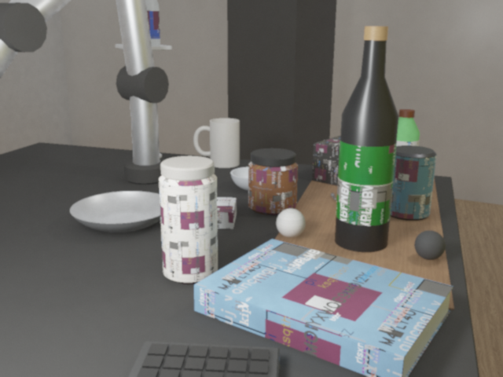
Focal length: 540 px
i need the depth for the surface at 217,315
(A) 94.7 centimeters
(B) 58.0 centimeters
(B)
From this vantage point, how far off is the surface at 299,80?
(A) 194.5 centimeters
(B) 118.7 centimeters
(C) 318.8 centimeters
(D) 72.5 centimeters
(A)
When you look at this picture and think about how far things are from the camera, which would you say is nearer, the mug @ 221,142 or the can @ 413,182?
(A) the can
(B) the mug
(A)
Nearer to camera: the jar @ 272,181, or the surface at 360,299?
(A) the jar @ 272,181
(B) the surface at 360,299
(B)
